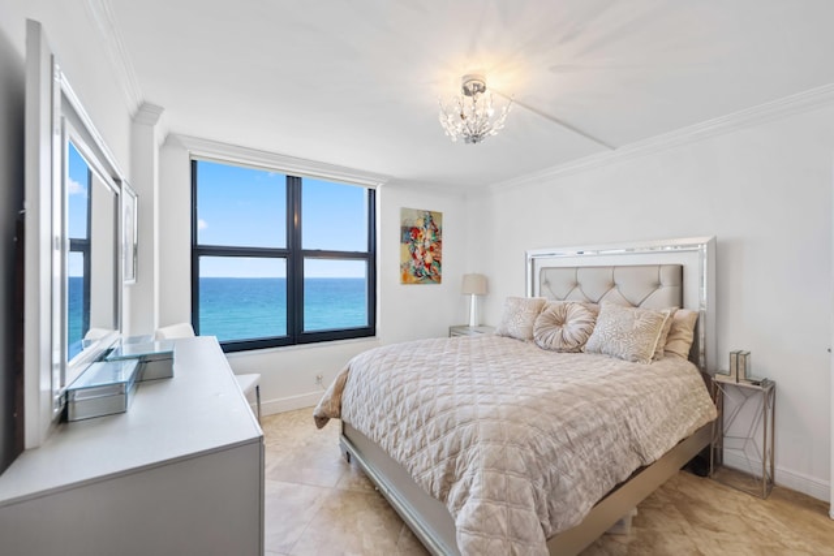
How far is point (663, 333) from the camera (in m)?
2.367
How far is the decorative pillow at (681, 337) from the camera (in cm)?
243.0
